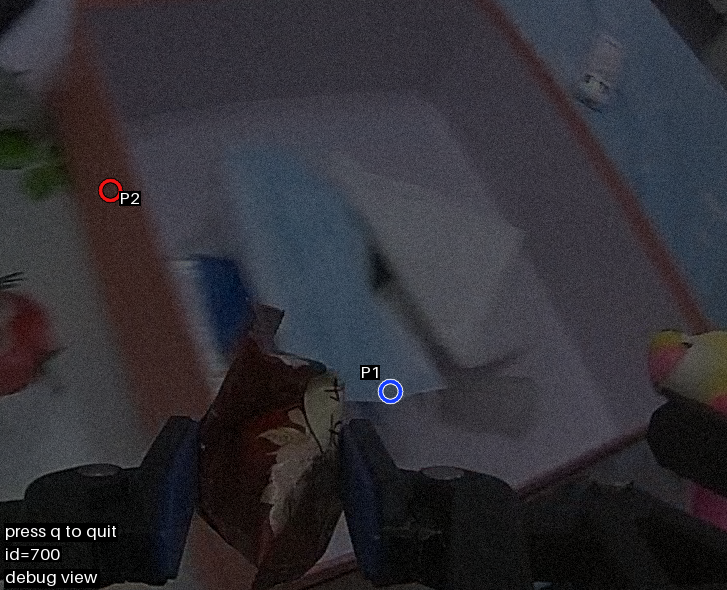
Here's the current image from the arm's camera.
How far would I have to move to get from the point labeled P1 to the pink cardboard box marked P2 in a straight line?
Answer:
18.2 cm
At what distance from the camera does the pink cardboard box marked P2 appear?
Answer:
38.9 cm
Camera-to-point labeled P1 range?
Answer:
40.1 cm
